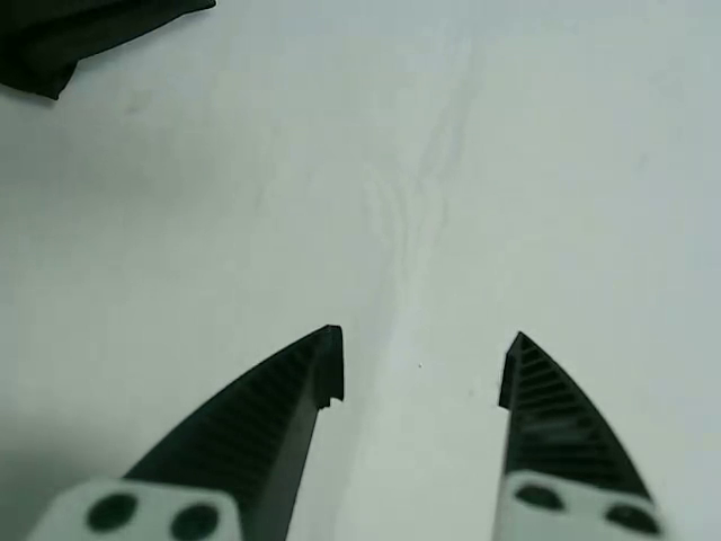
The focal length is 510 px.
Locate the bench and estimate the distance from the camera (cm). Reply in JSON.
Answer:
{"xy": [541, 169], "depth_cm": 27.9}

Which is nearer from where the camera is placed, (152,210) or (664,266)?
(152,210)

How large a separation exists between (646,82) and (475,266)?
0.149m

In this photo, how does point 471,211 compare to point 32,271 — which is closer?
point 32,271

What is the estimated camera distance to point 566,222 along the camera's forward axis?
0.282 m

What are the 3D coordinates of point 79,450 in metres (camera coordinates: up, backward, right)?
(-0.081, -0.229, -0.131)

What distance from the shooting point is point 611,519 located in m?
0.073

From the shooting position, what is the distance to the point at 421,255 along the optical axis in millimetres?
264

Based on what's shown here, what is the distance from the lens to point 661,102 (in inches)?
11.64

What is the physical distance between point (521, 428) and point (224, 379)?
18.0 cm

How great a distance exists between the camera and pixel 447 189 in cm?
26.7

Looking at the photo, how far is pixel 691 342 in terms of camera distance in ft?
0.981

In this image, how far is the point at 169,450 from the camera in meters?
0.087

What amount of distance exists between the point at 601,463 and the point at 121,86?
0.243 meters

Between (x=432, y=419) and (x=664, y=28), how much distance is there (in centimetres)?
26.1

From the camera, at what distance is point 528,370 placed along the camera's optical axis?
4.38 inches

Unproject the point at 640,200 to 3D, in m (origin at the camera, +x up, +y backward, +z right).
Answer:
(0.041, -0.292, 0.154)
